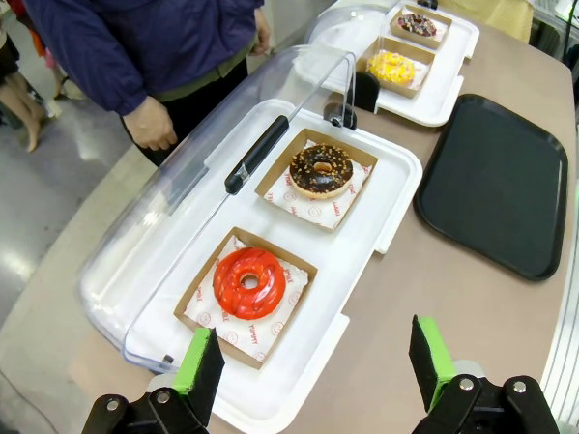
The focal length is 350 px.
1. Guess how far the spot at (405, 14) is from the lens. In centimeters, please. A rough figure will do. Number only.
75
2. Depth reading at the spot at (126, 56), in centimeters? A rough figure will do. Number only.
54
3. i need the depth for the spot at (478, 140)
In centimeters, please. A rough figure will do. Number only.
56
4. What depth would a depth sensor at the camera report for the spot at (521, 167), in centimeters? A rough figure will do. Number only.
53
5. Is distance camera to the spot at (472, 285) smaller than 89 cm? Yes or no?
yes
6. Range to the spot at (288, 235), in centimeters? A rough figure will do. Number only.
49
